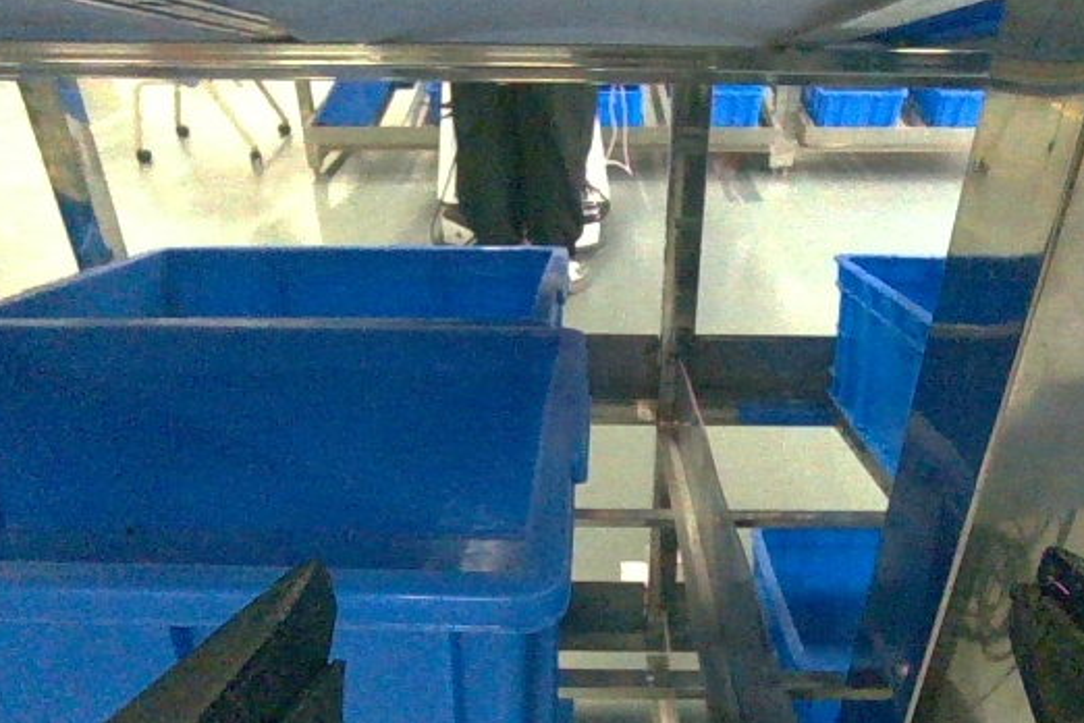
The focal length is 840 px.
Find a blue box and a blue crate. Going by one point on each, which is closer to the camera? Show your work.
Blue box: at (262, 285), depth ≈ 93.5 cm
Blue crate: at (109, 514), depth ≈ 62.5 cm
Comparison: 62.5 < 93.5
Answer: blue crate
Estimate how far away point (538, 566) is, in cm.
30.0
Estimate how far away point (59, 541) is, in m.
0.619
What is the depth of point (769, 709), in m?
0.471
